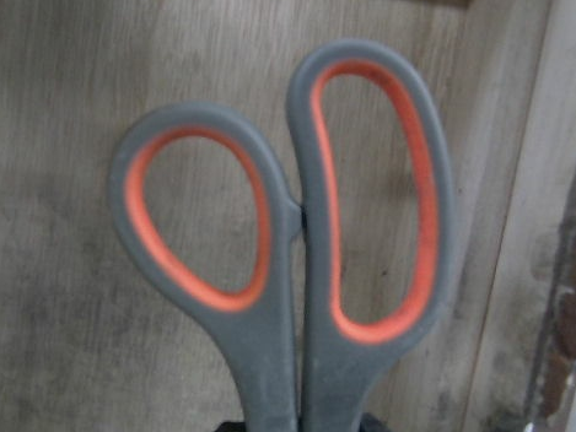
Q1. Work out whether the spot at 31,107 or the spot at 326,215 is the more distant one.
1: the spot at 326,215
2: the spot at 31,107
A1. 2

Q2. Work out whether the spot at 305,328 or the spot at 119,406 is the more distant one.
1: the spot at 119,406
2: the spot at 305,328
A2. 1

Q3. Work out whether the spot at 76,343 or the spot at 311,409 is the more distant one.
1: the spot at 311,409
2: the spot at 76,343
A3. 2

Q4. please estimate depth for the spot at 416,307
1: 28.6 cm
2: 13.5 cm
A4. 2

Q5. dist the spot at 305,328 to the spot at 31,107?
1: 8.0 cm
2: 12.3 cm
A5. 2

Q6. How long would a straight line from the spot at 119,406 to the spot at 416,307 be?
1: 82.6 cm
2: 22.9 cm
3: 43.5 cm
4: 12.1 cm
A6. 4

